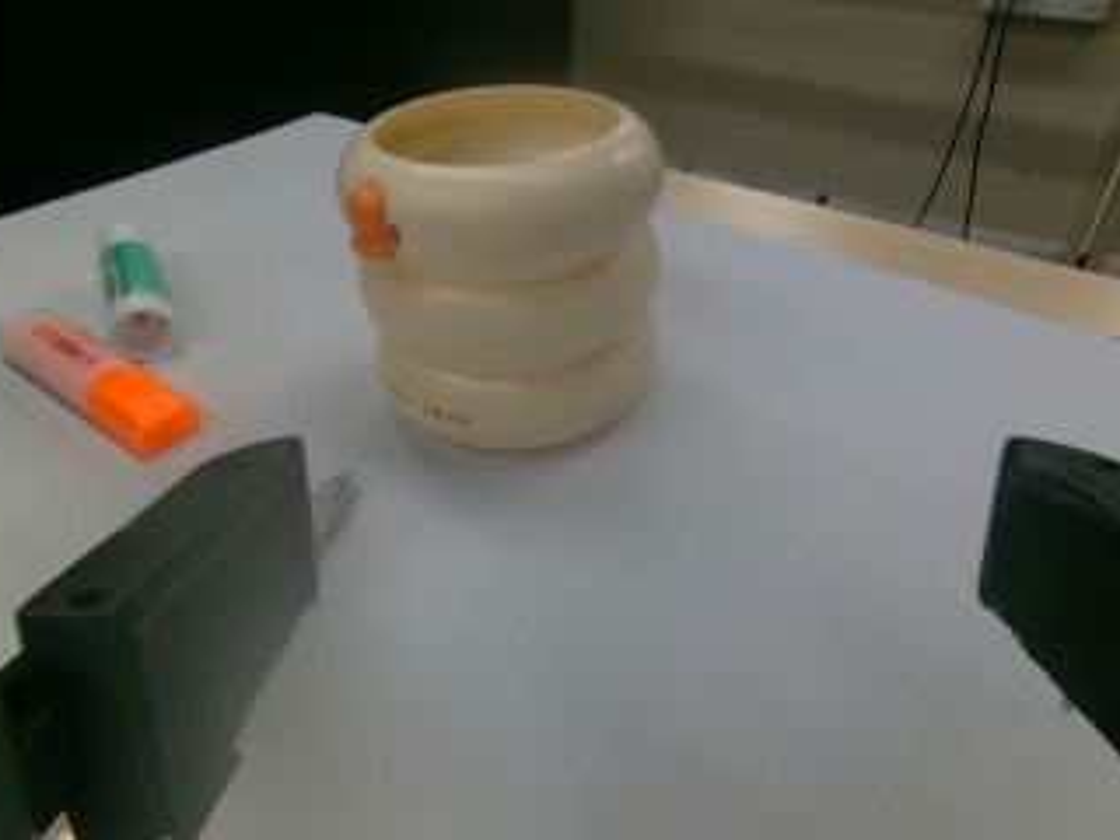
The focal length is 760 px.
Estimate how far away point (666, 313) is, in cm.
32.9
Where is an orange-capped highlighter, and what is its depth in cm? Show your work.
Location: (61, 358)
Edge pixels: (78, 410), (115, 354)
Span in the image = √((115 − 78)² + (410 − 354)²) = 67 px
Real span ≈ 2.5 cm
Distance from the camera = focal length × real span / span in the image = 760 × 2.5 / 67 = 28.4 cm
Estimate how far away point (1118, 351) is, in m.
0.30
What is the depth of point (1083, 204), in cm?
120.6
